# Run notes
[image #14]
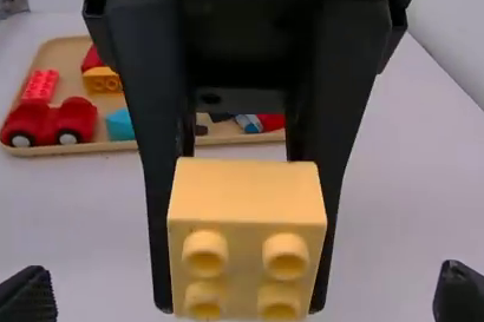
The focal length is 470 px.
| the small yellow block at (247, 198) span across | 3.1 centimeters |
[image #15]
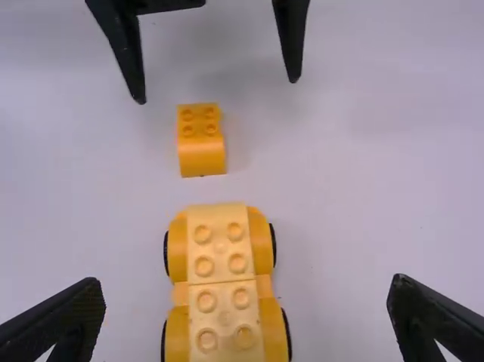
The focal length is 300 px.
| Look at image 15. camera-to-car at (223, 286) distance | 13.6 centimeters |
